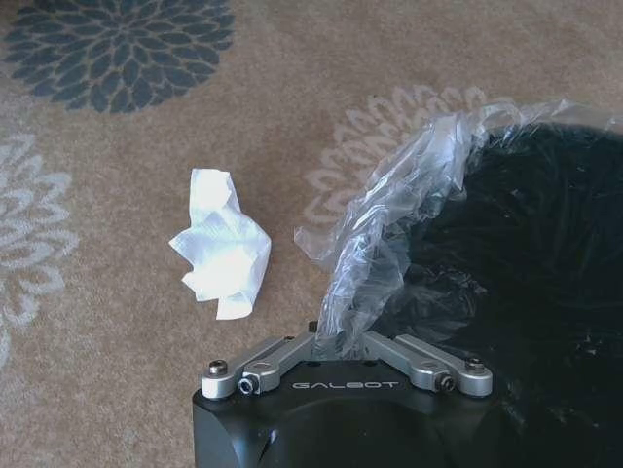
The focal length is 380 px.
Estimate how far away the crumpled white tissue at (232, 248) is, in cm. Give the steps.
Real size ≈ 11.2 cm
Endpoints: (180, 232), (268, 260)
Size in the image = √((268 - 180)² + (260 - 232)²) = 92 px
Distance = focal length × real size / size in the image = 380 × 11.2 / 92 = 46.3 cm
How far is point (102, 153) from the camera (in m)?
0.551
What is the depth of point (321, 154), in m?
0.569
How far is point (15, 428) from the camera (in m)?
0.403
